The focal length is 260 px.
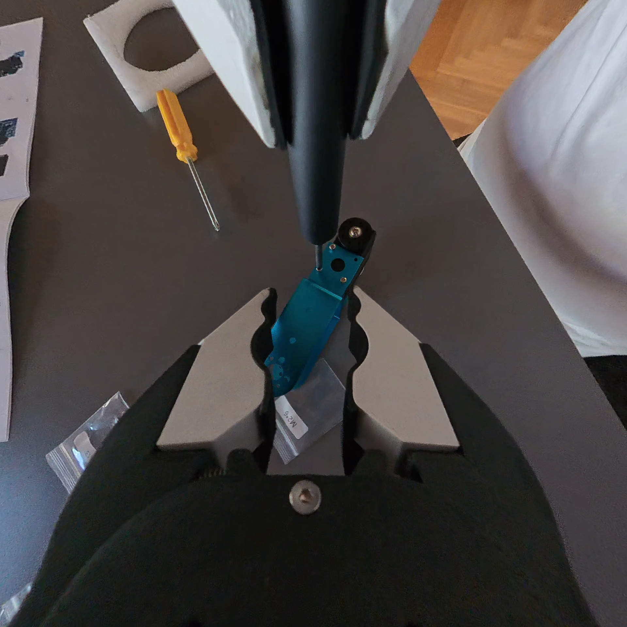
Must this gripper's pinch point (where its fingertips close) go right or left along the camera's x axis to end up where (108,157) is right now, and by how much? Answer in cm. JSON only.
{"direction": "left", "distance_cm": 18.4}

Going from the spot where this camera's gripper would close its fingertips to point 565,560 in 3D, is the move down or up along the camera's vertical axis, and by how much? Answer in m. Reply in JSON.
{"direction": "down", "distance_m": 0.057}

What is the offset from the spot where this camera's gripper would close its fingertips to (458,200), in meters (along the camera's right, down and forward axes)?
(0.113, -0.073, 0.051)

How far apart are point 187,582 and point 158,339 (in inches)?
7.55

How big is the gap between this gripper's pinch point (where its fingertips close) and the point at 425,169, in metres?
0.147

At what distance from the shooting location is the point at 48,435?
19.6 cm

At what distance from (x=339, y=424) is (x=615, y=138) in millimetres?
252

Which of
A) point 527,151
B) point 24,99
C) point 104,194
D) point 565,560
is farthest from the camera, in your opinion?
point 24,99

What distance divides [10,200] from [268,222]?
236mm

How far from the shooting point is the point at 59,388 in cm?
20.2

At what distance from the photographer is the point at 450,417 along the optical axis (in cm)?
6.9

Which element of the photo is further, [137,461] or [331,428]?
[331,428]

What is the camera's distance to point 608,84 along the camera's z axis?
6.21 inches

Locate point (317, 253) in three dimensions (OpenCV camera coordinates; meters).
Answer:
(0.002, -0.030, 0.132)

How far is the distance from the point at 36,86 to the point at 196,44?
165 mm

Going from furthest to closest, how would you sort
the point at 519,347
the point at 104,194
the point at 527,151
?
the point at 104,194 → the point at 527,151 → the point at 519,347

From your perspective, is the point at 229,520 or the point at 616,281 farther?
the point at 616,281

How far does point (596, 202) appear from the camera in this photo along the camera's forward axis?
0.180 m

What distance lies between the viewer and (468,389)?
76mm

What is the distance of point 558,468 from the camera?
165mm

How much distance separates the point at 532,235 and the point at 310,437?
0.244 m

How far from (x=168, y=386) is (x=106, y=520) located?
33 mm

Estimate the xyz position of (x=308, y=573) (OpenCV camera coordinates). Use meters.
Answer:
(-0.001, 0.041, 0.041)

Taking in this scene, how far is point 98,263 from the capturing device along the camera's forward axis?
21.9 centimetres

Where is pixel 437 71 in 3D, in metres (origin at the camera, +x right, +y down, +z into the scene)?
(0.685, -1.340, 1.454)

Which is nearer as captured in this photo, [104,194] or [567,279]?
[567,279]

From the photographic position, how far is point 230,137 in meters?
0.231
